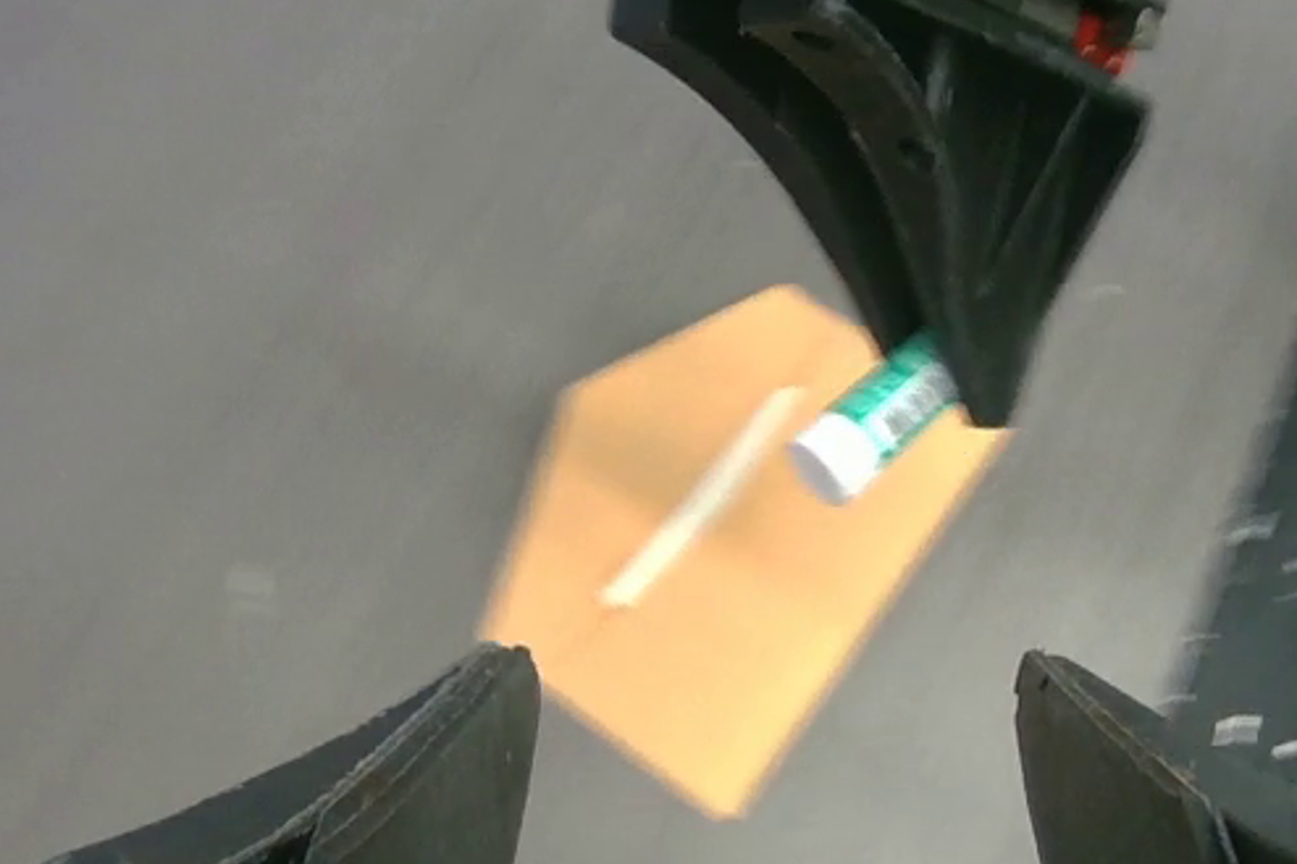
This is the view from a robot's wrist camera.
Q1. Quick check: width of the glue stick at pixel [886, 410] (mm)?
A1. 18

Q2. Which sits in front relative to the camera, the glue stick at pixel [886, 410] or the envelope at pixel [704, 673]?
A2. glue stick

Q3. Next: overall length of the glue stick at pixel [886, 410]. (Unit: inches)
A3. 1.7

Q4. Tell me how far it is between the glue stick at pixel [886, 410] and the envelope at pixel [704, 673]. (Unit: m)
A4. 0.222

